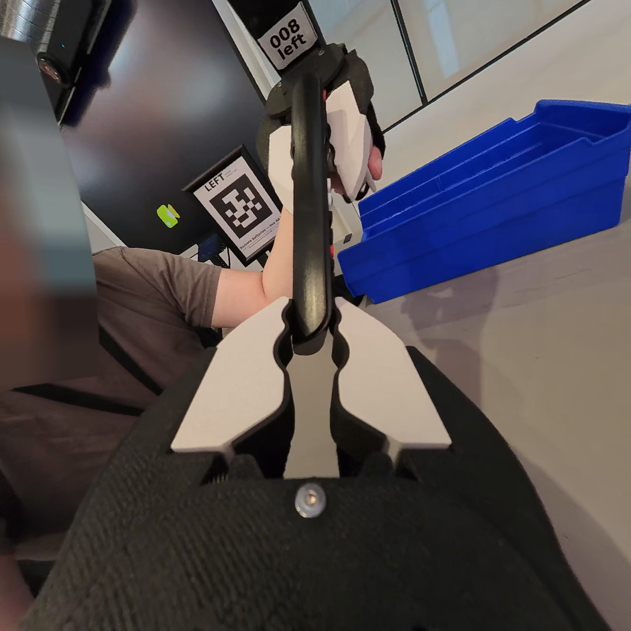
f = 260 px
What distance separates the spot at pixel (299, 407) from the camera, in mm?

318 millimetres

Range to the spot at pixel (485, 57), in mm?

1941 millimetres

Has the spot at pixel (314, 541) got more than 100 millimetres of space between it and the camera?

no

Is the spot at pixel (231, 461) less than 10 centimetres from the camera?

yes

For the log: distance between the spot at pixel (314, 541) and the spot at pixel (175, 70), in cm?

177.6 centimetres

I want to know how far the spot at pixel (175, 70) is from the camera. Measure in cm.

121.9 centimetres

